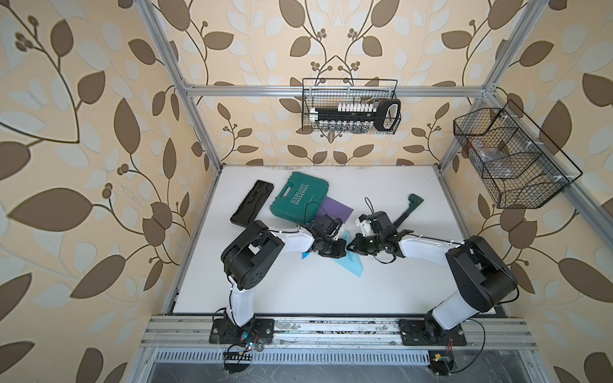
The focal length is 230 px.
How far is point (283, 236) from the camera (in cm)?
56.5
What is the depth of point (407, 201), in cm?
108.7
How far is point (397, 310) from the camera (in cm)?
79.8
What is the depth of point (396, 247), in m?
0.674
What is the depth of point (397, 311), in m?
0.795
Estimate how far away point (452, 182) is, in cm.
121.6
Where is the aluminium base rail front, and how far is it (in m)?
(290, 333), 0.756 m
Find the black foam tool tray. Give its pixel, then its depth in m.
(248, 211), 1.037 m
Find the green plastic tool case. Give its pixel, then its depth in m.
(300, 199), 1.030 m
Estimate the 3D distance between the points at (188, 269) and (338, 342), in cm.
60.4
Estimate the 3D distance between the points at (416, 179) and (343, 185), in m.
0.383
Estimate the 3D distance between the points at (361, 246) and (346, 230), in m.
0.182
